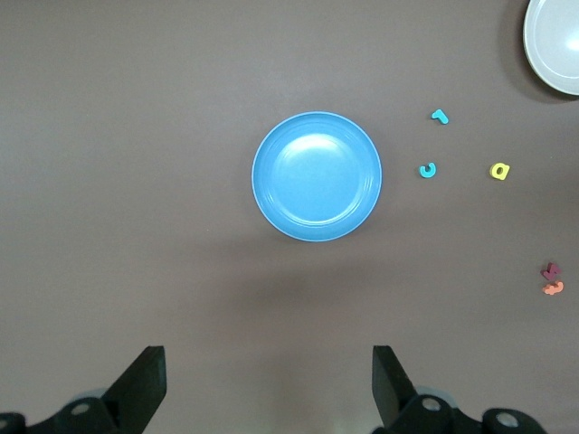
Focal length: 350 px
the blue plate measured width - 7.8 in
